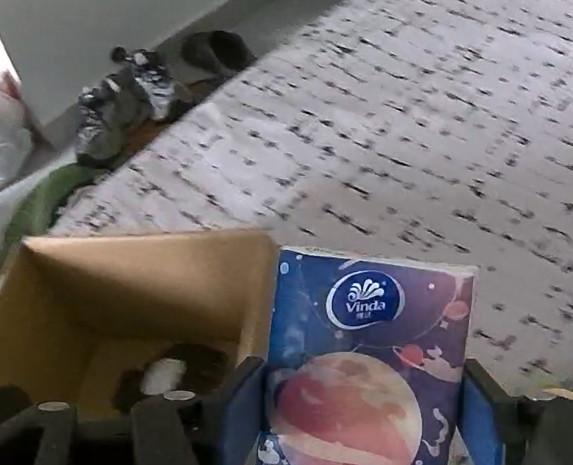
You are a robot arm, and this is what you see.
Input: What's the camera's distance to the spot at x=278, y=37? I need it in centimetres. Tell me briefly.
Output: The camera sees the spot at x=278, y=37 at a depth of 150.3 centimetres.
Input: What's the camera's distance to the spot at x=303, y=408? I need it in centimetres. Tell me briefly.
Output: The camera sees the spot at x=303, y=408 at a depth of 12.1 centimetres.
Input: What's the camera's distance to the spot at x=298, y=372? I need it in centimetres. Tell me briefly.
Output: The camera sees the spot at x=298, y=372 at a depth of 12.4 centimetres.
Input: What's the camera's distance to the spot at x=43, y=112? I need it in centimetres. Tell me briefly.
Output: The camera sees the spot at x=43, y=112 at a depth of 133.0 centimetres.
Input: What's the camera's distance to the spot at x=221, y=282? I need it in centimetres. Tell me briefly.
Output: The camera sees the spot at x=221, y=282 at a depth of 28.8 centimetres.
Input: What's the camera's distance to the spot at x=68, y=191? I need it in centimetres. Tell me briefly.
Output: The camera sees the spot at x=68, y=191 at a depth of 123.2 centimetres.
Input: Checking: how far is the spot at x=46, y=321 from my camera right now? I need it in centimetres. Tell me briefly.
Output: From the lens, the spot at x=46, y=321 is about 31.6 centimetres away.
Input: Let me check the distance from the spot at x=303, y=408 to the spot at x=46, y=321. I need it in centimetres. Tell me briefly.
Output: The distance separating the spot at x=303, y=408 and the spot at x=46, y=321 is roughly 24.3 centimetres.
